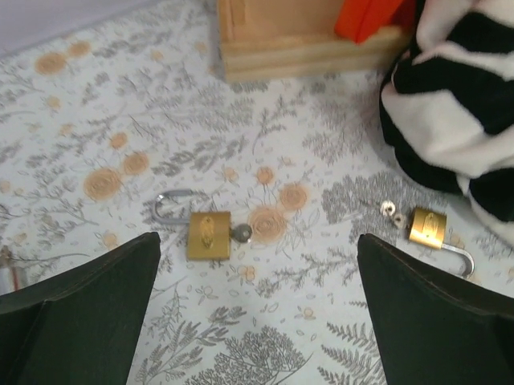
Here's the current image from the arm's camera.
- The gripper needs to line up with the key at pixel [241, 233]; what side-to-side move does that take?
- left 2.1 cm
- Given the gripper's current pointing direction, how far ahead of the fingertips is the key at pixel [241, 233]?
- about 10.9 cm
